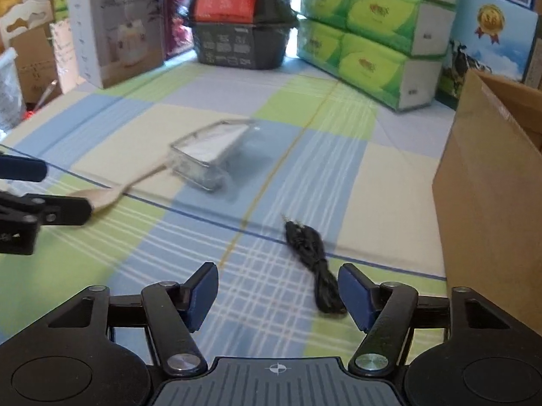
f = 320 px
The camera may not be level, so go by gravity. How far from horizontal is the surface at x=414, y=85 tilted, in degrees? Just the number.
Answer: 89
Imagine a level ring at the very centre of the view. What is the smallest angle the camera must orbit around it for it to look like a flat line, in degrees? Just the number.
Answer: 43
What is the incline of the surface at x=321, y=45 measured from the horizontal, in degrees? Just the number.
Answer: 88
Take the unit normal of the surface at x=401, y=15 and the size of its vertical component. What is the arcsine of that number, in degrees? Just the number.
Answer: 2
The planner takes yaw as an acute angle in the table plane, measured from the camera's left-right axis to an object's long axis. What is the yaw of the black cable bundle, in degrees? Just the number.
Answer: 72
